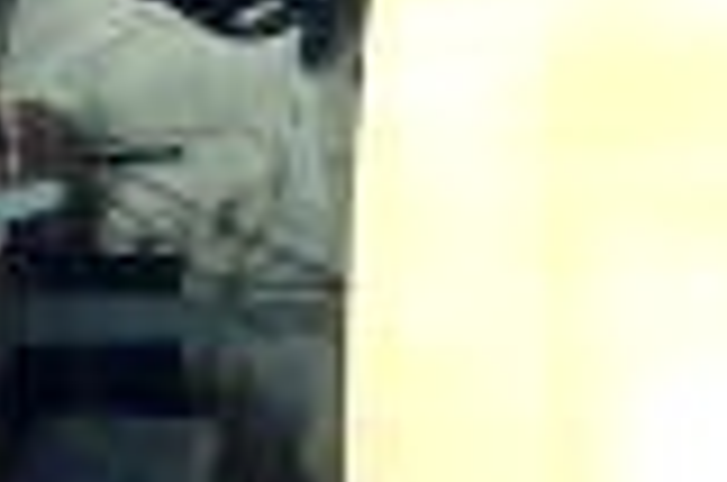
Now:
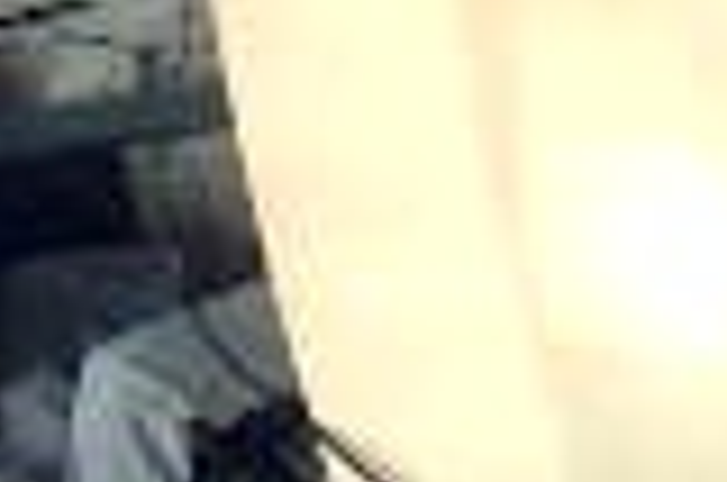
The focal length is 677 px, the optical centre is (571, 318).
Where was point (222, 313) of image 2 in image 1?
out of view
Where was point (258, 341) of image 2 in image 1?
out of view
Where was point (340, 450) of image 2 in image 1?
out of view
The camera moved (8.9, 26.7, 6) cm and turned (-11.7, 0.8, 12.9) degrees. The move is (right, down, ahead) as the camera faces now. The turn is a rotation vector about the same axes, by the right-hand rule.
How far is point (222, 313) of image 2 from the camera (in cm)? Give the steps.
In image 1: out of view, so can't triangulate
Depth: about 100.9 cm
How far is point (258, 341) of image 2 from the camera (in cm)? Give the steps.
In image 1: out of view, so can't triangulate
Depth: about 102.9 cm
